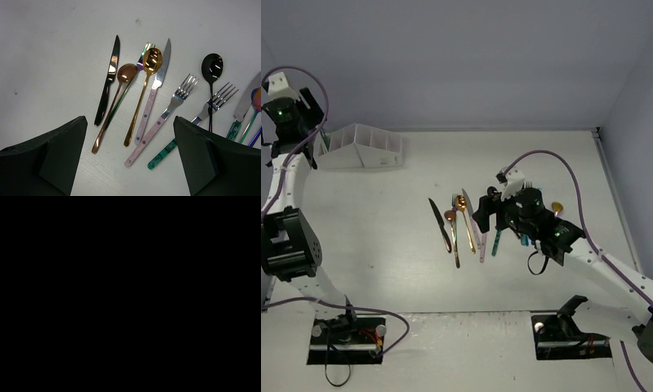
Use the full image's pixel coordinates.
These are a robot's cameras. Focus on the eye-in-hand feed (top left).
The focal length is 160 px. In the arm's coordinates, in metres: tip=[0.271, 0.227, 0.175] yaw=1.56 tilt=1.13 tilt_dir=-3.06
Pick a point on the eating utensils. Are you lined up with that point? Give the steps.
Eating utensils: pixel (152, 61)
Where the gripper would land if lowered vertically: (148, 131)
Error right in the picture ≈ 0.015 m
Error up in the picture ≈ 0.137 m
Picture right, in the arm's axes = (cos(yaw), sin(yaw)) = (cos(1.56), sin(1.56)) = (0.011, 1.000)
Picture up, in the arm's axes = (-sin(yaw), cos(yaw)) = (-1.000, 0.011)
Move = error right · picture right + error up · picture up = 0.015 · (0.011, 1.000) + 0.137 · (-1.000, 0.011) = (-0.137, 0.017) m
Target = tip + move = (0.271, 0.227) + (-0.137, 0.017) = (0.134, 0.244) m
Length of the move = √((-0.137)² + 0.017²) = 0.138 m
Lined up (within 0.02 m)? 0.138 ≥ 0.02, so no
